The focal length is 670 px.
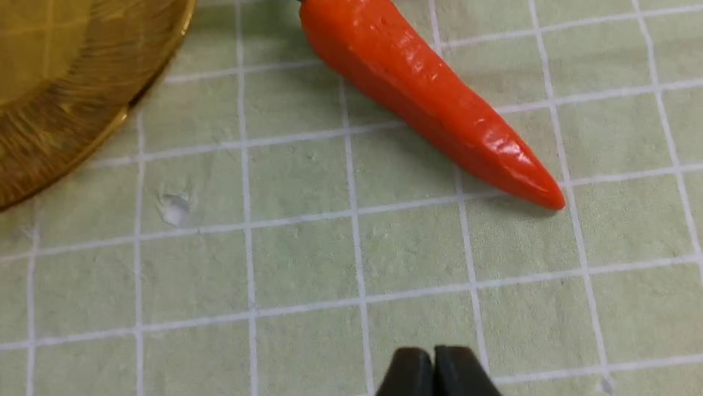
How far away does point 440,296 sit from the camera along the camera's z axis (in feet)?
0.942

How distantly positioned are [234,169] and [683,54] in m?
0.218

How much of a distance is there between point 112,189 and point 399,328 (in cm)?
15.0

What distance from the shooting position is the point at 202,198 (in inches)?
12.46

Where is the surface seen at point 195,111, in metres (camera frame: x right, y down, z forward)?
(-0.074, -0.042, 0.334)

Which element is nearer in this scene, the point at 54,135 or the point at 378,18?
the point at 378,18

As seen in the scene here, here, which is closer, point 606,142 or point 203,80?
point 606,142

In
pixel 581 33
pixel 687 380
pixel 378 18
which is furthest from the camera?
pixel 581 33

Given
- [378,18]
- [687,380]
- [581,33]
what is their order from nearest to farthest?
[687,380] < [378,18] < [581,33]

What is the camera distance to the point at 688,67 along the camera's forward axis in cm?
30.9

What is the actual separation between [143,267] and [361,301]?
9.9 cm

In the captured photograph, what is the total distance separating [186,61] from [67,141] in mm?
68

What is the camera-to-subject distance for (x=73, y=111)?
335 mm

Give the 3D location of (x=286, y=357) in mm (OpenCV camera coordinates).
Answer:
(-27, 68, 287)

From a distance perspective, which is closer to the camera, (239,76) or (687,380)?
(687,380)

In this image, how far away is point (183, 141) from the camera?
0.329 meters

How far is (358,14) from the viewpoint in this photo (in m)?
0.299

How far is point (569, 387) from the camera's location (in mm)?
268

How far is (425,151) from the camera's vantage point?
0.311 metres

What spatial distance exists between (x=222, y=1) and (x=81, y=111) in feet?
0.292

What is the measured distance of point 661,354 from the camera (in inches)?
10.55

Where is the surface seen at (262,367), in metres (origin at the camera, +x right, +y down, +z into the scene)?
(-0.038, 0.072, 0.287)
